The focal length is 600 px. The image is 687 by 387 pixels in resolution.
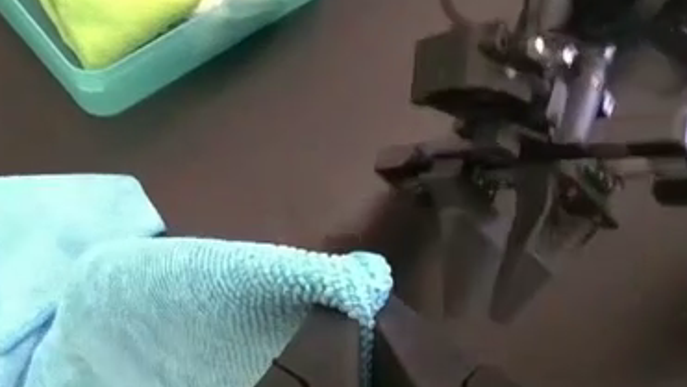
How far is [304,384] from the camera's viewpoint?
69mm

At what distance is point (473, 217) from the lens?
0.335 meters

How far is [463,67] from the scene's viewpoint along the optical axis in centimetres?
29.1

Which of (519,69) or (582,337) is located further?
(582,337)

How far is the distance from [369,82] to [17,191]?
0.910 feet

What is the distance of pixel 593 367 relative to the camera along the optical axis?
43.6 centimetres

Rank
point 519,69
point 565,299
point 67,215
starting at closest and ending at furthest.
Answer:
point 519,69
point 67,215
point 565,299

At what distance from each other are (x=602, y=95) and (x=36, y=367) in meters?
0.345

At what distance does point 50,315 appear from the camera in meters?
0.338

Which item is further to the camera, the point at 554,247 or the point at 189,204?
the point at 189,204

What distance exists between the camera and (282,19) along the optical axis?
50.3 cm

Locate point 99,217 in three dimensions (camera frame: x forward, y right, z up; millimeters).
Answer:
(372, -156, -15)

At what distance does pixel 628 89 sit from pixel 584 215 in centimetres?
31.1

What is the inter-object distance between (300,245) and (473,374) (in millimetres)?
351

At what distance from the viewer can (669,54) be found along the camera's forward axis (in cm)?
60.1

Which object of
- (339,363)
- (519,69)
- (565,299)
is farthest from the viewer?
(565,299)

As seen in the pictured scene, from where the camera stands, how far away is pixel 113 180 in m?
0.389

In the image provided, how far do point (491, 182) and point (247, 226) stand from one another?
16.9cm

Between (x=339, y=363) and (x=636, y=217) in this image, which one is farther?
(x=636, y=217)

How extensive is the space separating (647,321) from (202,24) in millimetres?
393

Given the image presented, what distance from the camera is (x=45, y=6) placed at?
42.4 centimetres

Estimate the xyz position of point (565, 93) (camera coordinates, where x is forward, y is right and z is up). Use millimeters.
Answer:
(317, 113, 51)

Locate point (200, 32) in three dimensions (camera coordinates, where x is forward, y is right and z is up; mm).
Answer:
(416, -100, 112)
